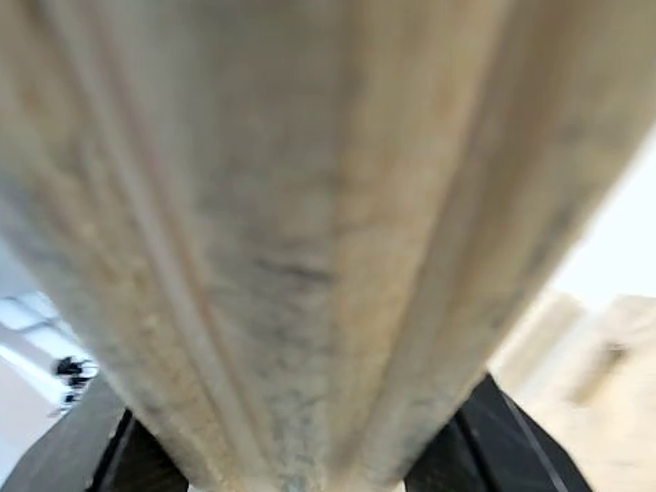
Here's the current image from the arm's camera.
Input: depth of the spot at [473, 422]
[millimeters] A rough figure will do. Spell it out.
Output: Sixty millimetres.
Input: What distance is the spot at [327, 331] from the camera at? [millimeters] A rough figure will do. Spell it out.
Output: Forty-nine millimetres.
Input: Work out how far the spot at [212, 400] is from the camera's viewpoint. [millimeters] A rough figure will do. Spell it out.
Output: Fifty-six millimetres.
